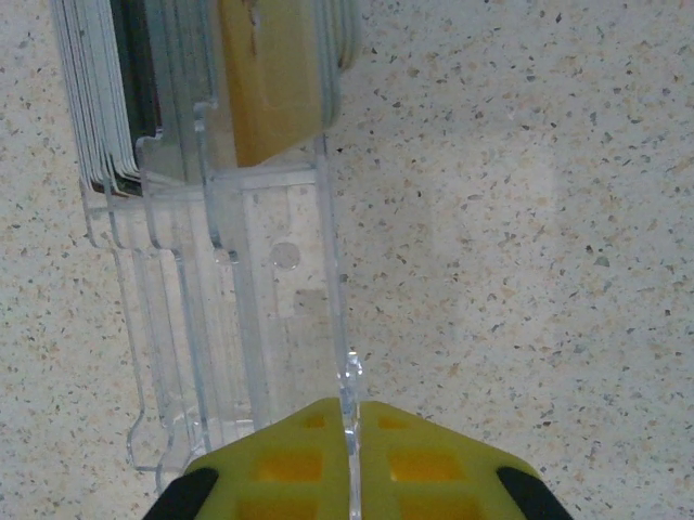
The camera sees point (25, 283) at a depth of 18.8 cm.
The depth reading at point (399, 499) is 5.8 cm.
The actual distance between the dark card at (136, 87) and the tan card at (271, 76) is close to 3.5 cm.
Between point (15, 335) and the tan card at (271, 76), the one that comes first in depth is the tan card at (271, 76).
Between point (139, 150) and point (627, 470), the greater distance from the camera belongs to point (627, 470).
